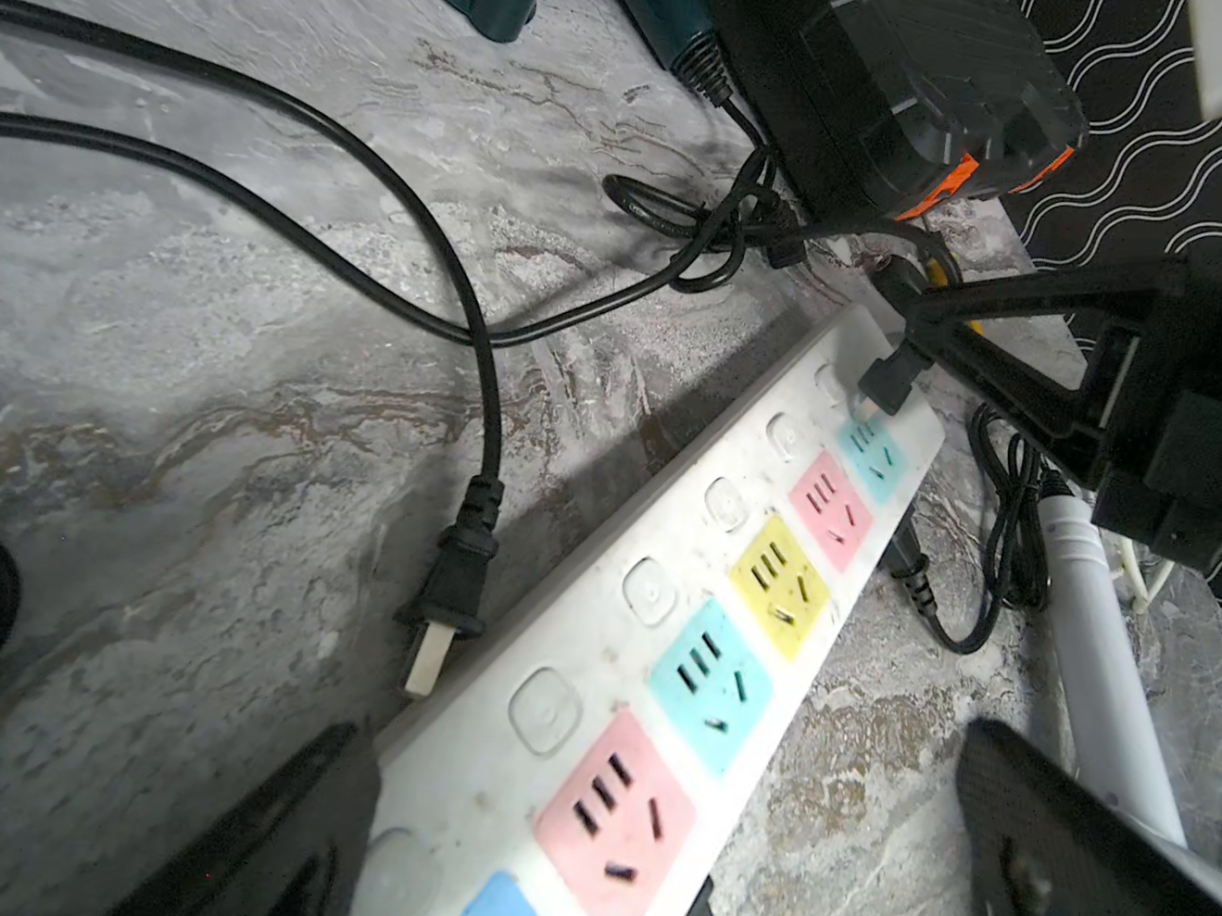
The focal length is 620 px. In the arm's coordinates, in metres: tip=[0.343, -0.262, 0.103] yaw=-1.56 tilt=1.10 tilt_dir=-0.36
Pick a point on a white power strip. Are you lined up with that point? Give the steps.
White power strip: pixel (570, 775)
Spot straight below the gripper: (524, 766)
Error right in the picture ~ 0.011 m
Error up in the picture ~ -0.001 m
Picture right, in the arm's axes = (cos(yaw), sin(yaw)) = (cos(-1.56), sin(-1.56)) = (0.011, -1.000)
Picture up, in the arm's axes = (-sin(yaw), cos(yaw)) = (1.000, 0.011)
Move = error right * picture right + error up * picture up = 0.011 * (0.011, -1.000) + (-0.001) * (1.000, 0.011) = (-0.001, -0.011) m
Target = tip + move = (0.343, -0.262) + (-0.001, -0.011) = (0.342, -0.273) m
Length of the move = sqrt((-0.001)**2 + (-0.011)**2) = 0.011 m
Lined up (within 0.02 m)? 0.011 < 0.02, so yes
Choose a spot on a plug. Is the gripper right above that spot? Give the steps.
Plug: pixel (447, 606)
Spot straight below the gripper: (524, 766)
Error right in the picture ~ -0.018 m
Error up in the picture ~ 0.032 m
Picture right, in the arm's axes = (cos(yaw), sin(yaw)) = (cos(-1.56), sin(-1.56)) = (0.011, -1.000)
Picture up, in the arm's axes = (-sin(yaw), cos(yaw)) = (1.000, 0.011)
Move = error right * picture right + error up * picture up = -0.018 * (0.011, -1.000) + 0.032 * (1.000, 0.011) = (0.032, 0.018) m
Target = tip + move = (0.343, -0.262) + (0.032, 0.018) = (0.375, -0.244) m
Length of the move = sqrt(0.032**2 + 0.018**2) = 0.037 m
Lined up (within 0.02 m)? 0.037 >= 0.02, so no
